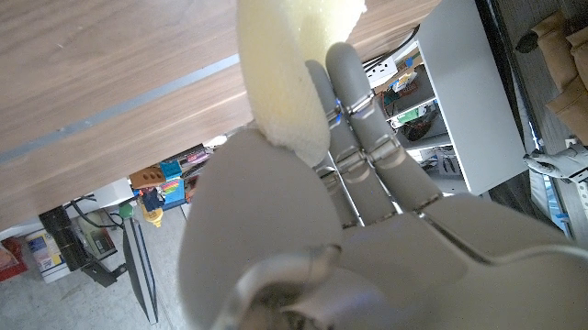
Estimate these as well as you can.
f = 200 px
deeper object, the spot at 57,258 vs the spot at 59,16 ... the spot at 57,258
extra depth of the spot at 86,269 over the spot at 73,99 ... 55 cm
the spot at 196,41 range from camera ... 19 cm
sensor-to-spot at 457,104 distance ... 127 cm
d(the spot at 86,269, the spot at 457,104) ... 199 cm
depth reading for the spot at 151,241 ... 159 cm
